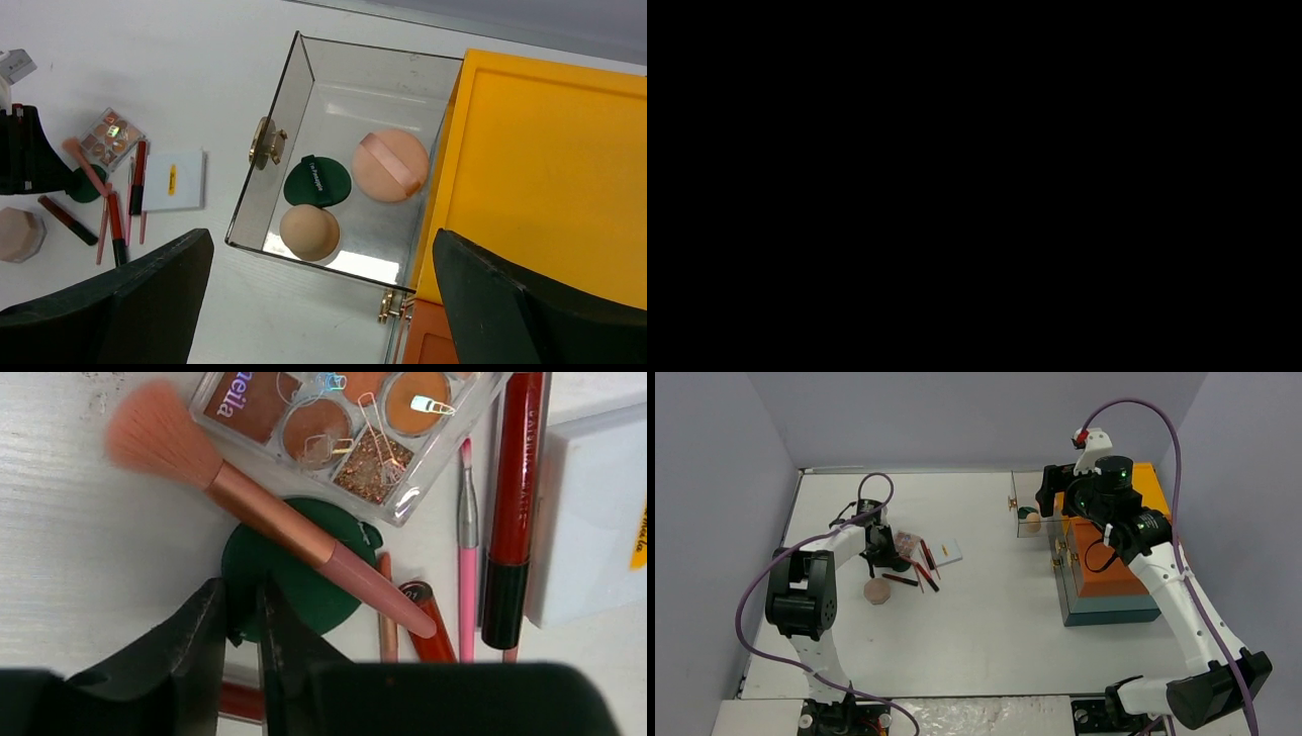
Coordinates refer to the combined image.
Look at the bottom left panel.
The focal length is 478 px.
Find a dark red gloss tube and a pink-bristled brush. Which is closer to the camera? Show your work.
Dark red gloss tube: at (515, 489), depth ≈ 14.5 cm
Pink-bristled brush: at (242, 496), depth ≈ 11.9 cm
Depths: 11.9 < 14.5
Closer to the camera: pink-bristled brush
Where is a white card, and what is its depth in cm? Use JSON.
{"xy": [607, 510], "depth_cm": 15.5}
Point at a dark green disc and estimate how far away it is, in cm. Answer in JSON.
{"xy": [295, 580], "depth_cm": 14.1}
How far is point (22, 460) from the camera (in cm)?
11.8
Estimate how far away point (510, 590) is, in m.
0.162
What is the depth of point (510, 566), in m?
0.158
